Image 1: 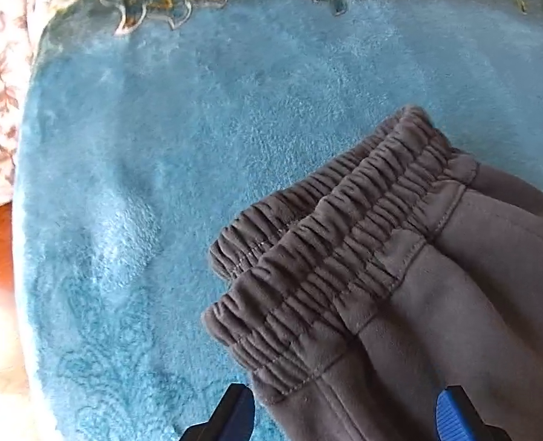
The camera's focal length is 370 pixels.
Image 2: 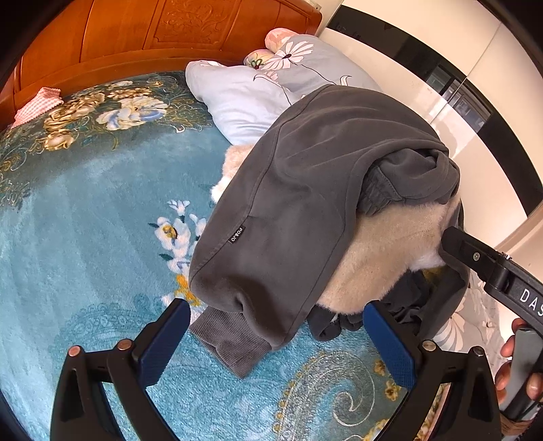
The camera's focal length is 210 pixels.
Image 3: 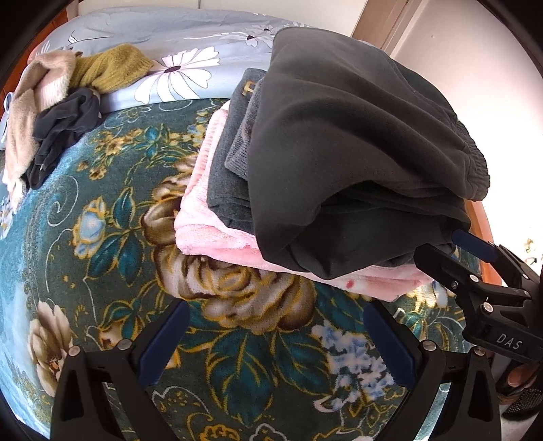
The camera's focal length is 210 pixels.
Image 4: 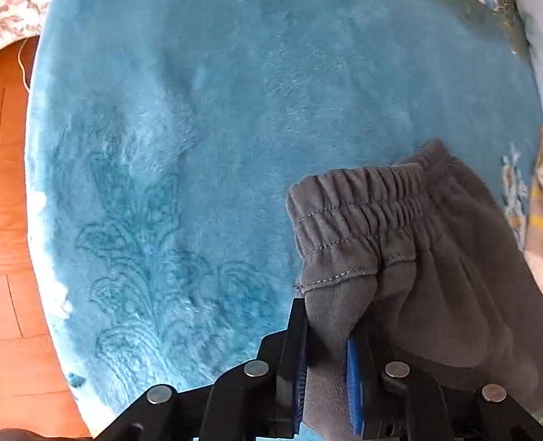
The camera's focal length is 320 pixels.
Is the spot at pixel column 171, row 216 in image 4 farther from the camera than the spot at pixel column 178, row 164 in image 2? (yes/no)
no
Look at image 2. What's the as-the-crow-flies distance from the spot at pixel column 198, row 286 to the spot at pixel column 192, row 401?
4.9 inches
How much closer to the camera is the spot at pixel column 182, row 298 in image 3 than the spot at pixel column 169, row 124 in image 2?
7.5 inches
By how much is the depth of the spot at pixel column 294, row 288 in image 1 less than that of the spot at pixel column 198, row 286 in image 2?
2.5 inches
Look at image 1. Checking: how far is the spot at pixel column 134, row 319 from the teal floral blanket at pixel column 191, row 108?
4.8 inches
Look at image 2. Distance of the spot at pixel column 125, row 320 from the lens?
6.7 inches
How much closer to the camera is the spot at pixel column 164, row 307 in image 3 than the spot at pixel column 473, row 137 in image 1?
1.5 inches
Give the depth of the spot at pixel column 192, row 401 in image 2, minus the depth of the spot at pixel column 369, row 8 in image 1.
-4.0 inches
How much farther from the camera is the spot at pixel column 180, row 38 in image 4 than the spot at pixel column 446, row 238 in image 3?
1.8 inches
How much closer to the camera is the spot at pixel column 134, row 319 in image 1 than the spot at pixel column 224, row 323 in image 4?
1.8 inches
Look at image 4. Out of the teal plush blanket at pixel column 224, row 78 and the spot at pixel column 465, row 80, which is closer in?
the teal plush blanket at pixel column 224, row 78
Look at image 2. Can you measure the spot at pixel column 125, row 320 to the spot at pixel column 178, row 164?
10.2 inches
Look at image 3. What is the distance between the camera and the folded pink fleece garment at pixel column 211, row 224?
6.8 inches
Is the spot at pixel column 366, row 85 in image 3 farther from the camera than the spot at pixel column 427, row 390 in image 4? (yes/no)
yes
